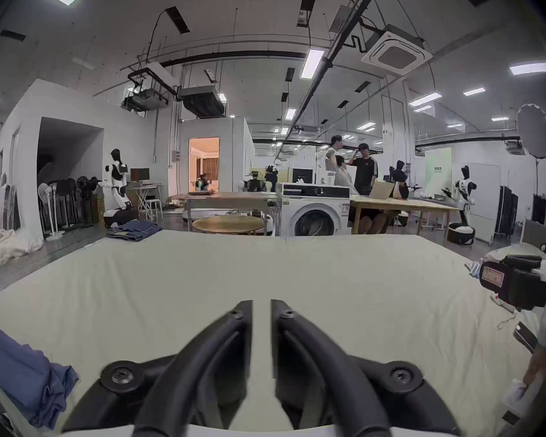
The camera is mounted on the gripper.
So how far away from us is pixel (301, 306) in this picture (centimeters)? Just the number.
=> 41.9
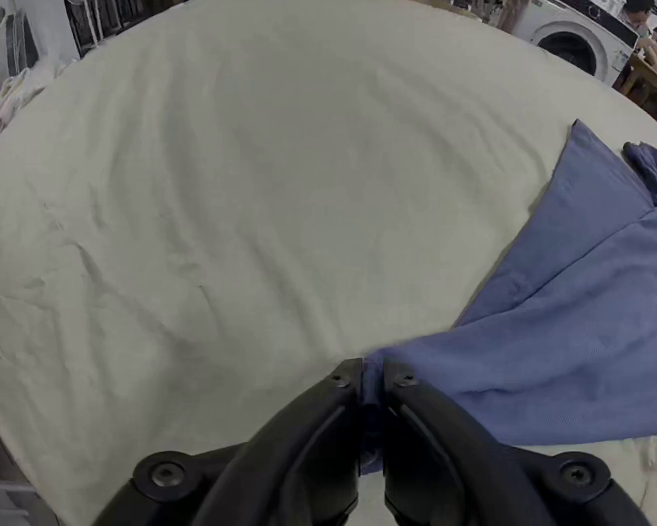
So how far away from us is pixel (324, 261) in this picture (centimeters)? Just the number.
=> 14.9
